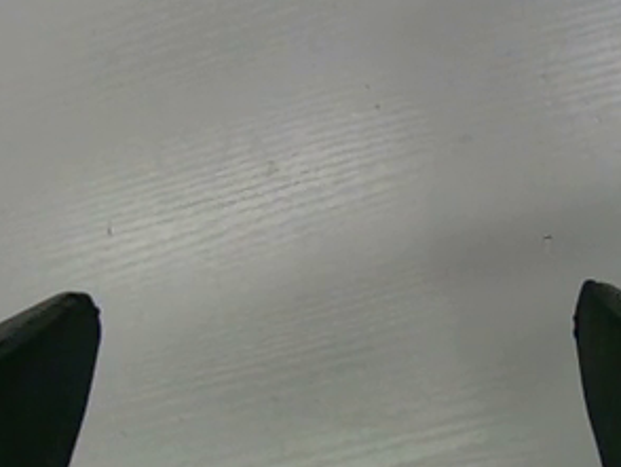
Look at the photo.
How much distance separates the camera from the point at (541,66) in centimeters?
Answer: 27.4 cm.
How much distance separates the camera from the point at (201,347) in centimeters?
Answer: 32.2 cm.
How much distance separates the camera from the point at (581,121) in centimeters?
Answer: 27.2 cm.
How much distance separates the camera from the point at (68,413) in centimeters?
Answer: 13.7 cm.
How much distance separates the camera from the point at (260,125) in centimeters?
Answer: 30.7 cm.
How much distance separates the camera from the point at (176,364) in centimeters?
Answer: 32.6 cm.
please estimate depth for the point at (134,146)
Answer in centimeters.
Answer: Looks like 32.4 cm.
